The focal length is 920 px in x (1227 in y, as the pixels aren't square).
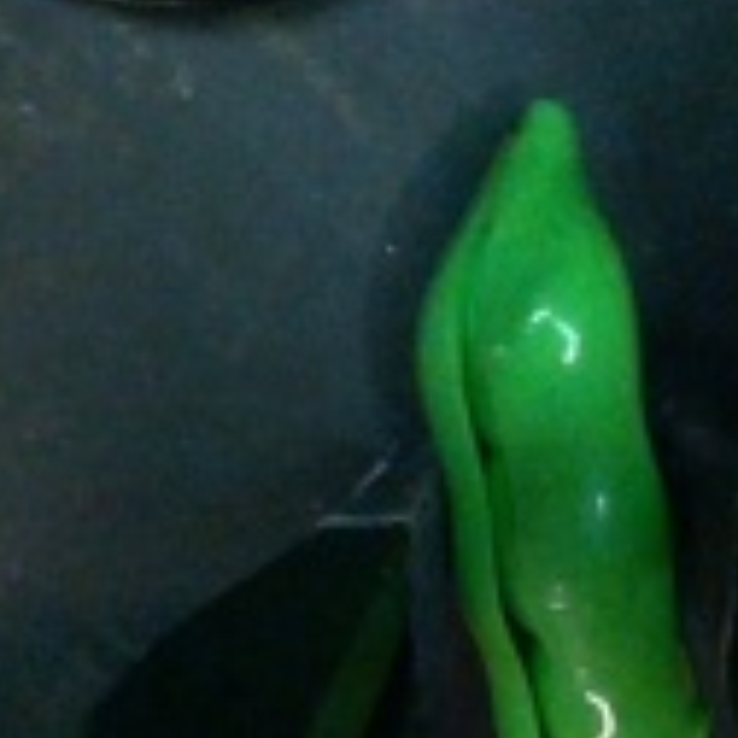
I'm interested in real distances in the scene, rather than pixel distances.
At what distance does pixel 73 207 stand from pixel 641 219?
0.276ft

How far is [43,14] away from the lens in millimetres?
133

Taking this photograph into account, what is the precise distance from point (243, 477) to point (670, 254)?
0.07 metres

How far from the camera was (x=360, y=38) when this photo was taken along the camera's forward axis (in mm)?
135

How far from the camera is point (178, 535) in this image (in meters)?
0.14

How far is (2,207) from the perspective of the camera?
0.14m

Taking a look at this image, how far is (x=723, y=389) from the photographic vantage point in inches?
5.71

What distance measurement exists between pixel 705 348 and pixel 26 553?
4.24 inches

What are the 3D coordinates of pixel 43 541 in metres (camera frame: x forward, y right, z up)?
(0.145, -0.048, -0.019)

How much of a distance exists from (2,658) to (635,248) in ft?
0.35

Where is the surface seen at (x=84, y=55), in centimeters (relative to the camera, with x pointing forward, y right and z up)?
(13.4, -3.9, 3.3)

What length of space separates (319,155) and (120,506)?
5.0cm

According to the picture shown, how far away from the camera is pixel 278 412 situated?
0.14m

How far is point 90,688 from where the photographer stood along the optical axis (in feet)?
0.49

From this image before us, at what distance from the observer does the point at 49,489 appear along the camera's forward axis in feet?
0.47

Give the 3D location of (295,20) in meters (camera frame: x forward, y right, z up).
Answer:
(0.134, -0.010, 0.037)

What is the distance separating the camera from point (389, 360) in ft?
0.47

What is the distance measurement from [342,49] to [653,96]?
4.7 centimetres
